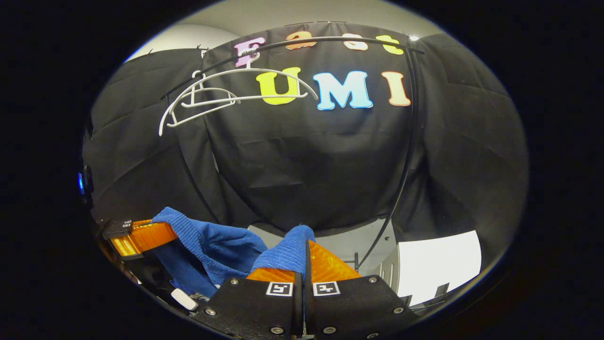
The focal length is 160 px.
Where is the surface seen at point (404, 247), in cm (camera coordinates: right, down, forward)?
(39.8, 32.6, 42.0)

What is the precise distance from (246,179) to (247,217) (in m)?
0.447

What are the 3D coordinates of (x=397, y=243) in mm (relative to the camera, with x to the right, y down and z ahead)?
(791, 660, 945)

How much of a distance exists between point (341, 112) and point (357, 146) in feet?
0.918

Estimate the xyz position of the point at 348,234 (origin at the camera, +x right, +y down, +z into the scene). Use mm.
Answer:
(380, 578, 1130)

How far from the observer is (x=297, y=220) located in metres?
1.212

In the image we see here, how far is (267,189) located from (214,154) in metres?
0.569

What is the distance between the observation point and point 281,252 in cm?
10.9

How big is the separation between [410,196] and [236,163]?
4.940 ft

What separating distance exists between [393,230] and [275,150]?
1.251m

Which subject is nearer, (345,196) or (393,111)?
(393,111)

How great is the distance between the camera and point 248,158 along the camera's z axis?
1076 mm

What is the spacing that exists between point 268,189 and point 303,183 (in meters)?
0.280

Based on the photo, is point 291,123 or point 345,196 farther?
point 345,196

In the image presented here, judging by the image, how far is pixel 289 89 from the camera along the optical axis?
2.954 ft

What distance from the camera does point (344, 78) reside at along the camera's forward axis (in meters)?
0.786

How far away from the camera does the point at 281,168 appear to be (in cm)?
106.2

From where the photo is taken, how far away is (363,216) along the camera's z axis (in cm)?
123.9

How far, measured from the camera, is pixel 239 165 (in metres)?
1.105

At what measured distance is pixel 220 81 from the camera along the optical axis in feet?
2.883
